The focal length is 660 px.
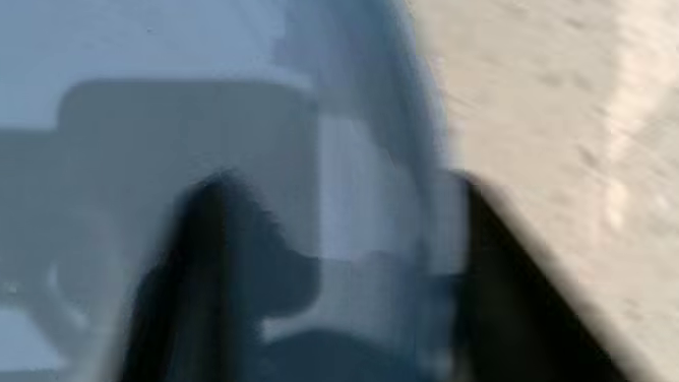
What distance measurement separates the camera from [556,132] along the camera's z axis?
13.6 cm

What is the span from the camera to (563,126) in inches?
5.36

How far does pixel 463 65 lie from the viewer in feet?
0.446

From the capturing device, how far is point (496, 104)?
136mm

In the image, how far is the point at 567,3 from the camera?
0.455ft

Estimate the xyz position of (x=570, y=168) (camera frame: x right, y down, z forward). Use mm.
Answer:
(45, -4, 135)

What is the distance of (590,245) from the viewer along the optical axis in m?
0.133

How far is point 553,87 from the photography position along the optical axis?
0.137 m

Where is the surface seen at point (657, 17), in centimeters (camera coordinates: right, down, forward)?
(6.3, -3.4, 13.9)

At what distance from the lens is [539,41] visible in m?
0.138

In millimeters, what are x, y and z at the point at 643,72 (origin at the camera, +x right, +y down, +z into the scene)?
(60, -23, 138)

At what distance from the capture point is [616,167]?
0.136m
